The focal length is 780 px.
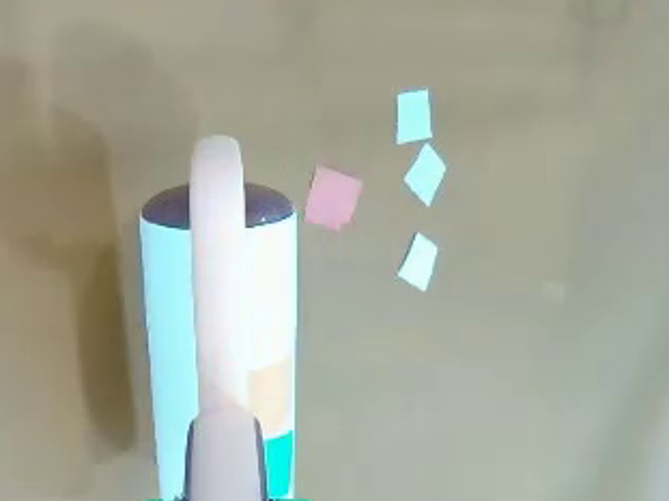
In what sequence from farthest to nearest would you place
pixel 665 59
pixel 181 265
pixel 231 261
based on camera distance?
1. pixel 665 59
2. pixel 181 265
3. pixel 231 261

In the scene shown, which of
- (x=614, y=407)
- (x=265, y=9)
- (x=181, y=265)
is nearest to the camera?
(x=181, y=265)

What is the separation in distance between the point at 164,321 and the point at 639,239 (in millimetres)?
399

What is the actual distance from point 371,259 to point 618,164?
0.711 feet

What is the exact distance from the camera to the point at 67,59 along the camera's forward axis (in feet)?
0.702

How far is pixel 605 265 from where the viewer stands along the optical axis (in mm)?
470

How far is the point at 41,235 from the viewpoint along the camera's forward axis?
219 mm

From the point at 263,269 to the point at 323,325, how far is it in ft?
0.410

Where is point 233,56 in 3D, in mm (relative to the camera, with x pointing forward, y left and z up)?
(254, 32, 65)

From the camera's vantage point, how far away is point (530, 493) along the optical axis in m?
0.472

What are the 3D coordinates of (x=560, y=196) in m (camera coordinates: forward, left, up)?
(0.414, -0.123, 0.031)

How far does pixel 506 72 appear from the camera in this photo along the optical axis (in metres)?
0.358

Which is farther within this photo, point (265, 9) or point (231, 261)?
point (265, 9)

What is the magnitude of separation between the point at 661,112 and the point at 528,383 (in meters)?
0.208

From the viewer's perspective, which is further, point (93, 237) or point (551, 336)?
point (551, 336)

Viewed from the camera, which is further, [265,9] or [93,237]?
[265,9]

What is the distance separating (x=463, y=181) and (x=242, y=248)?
0.210 metres

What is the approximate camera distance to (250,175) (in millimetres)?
268

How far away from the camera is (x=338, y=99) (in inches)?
11.34

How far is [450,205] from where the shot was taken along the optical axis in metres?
0.347

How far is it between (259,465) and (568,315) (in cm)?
34.2

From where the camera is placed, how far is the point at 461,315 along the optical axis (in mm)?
371

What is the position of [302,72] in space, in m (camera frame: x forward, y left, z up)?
(0.274, 0.010, 0.064)
